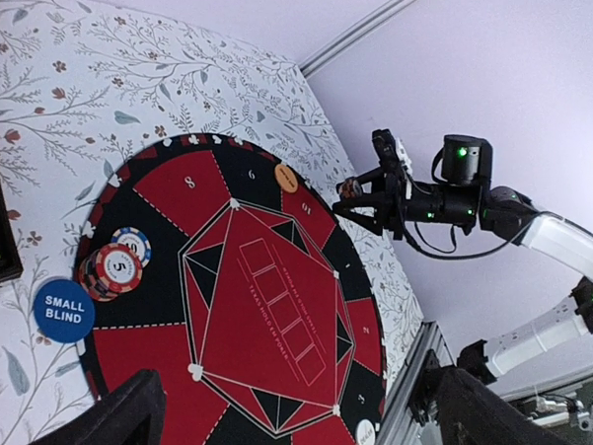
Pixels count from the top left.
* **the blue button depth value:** 201 millimeters
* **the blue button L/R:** left
